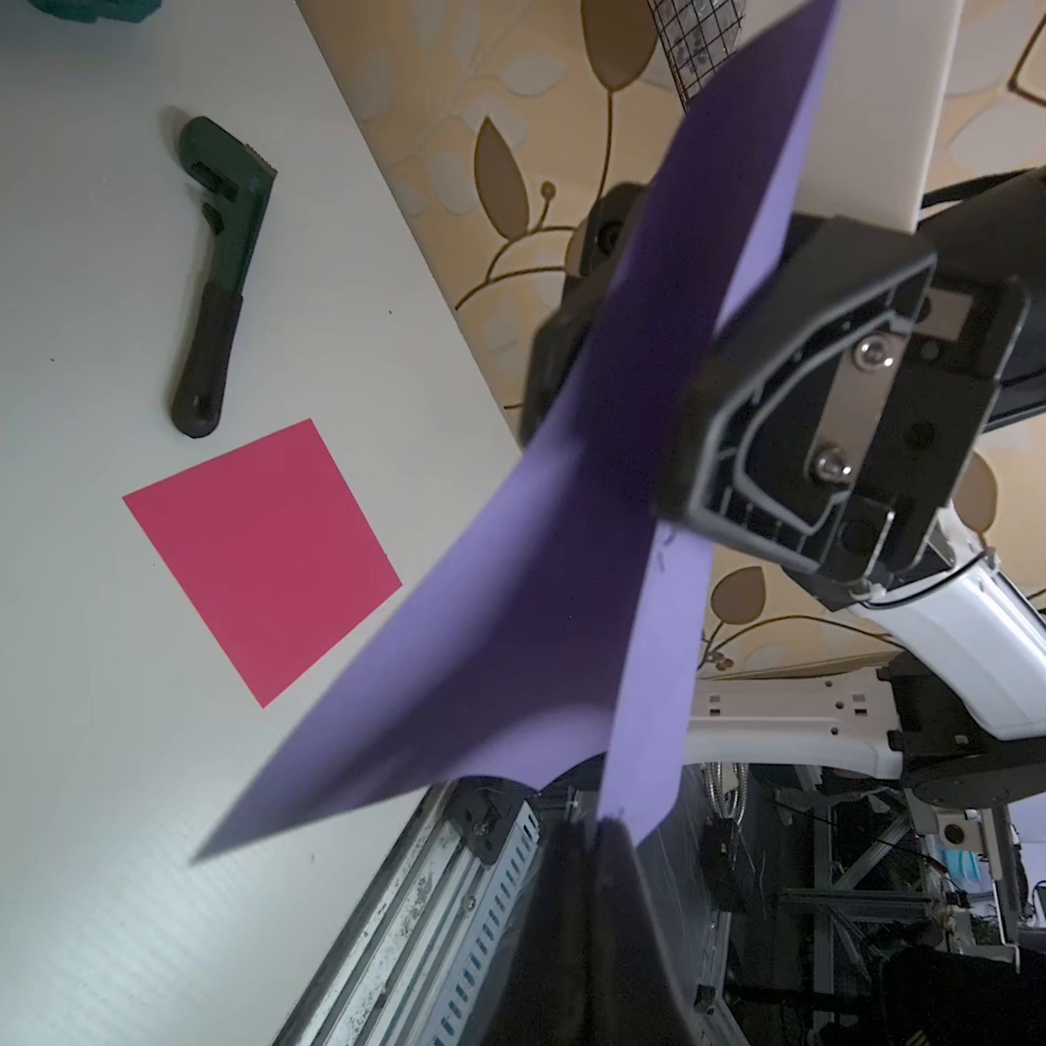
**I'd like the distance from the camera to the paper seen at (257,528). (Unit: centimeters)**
40.0 cm, roughly.

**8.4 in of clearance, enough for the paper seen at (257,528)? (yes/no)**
yes

